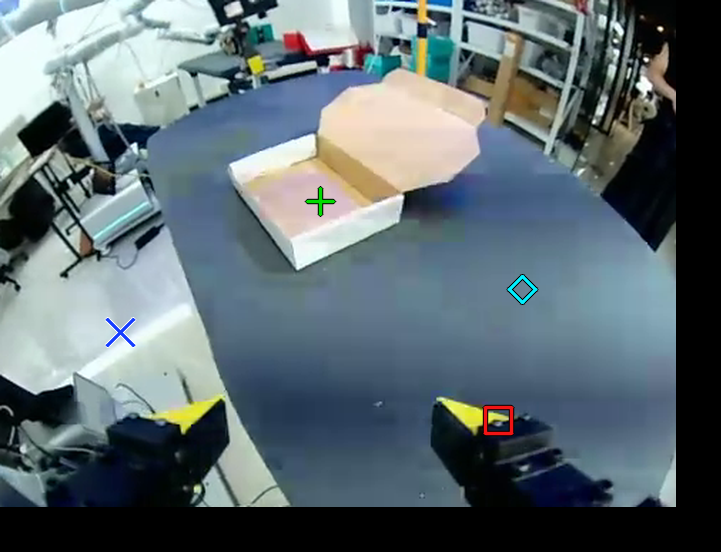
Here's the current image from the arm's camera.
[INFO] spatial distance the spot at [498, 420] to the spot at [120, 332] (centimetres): 149.4
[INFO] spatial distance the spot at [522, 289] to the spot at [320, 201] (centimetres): 27.4
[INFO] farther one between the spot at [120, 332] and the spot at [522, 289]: spot at [120, 332]
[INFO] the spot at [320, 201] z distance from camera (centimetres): 39.2
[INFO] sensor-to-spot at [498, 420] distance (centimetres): 7.0
